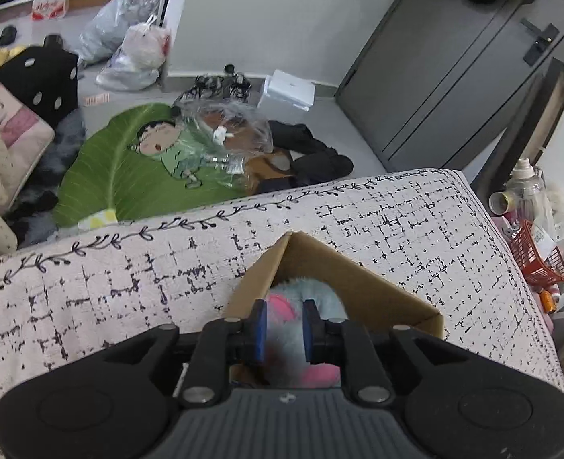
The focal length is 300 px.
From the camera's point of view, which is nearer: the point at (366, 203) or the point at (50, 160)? the point at (366, 203)
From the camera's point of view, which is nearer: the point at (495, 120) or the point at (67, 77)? the point at (67, 77)
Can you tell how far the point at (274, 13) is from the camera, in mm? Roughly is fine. approximately 945 mm
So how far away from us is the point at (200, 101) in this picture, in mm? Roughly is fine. approximately 917 mm
